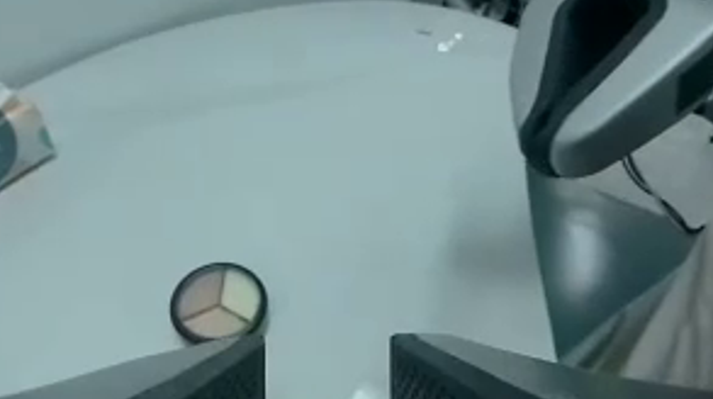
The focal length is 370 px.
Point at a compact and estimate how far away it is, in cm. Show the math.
Position in the image: (217, 305)
Edge pixels: (171, 309), (265, 294)
Apparent size = √((265 - 171)² + (309 - 294)²) = 95 px
Actual size ≈ 4.8 cm
Distance = focal length · actual size / apparent size = 370 · 4.8 / 95 = 18.7 cm
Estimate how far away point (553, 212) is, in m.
0.265
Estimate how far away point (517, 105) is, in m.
0.137
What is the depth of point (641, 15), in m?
0.120
